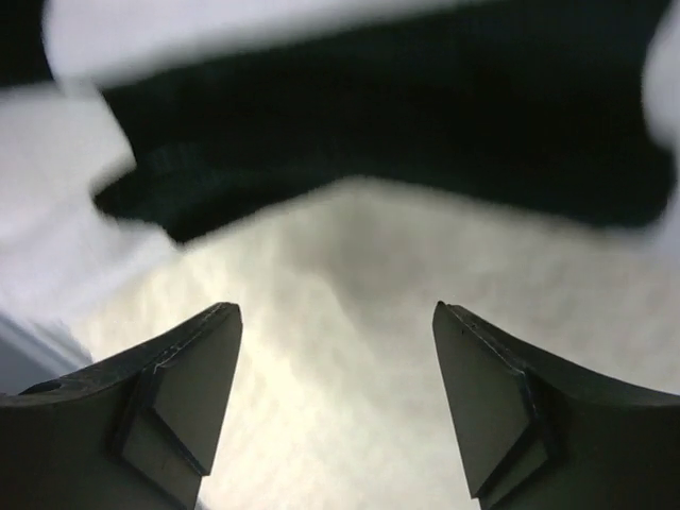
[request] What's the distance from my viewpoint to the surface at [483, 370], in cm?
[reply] 9.9 centimeters
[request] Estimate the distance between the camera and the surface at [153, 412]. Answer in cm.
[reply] 8.1 centimeters
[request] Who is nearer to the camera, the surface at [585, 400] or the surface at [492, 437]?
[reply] the surface at [585, 400]
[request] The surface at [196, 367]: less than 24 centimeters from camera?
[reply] yes
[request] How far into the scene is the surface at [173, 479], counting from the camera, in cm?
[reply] 9.1 centimeters
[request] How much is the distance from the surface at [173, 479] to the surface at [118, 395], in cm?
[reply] 3.2 centimeters
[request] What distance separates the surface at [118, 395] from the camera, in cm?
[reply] 7.1 centimeters
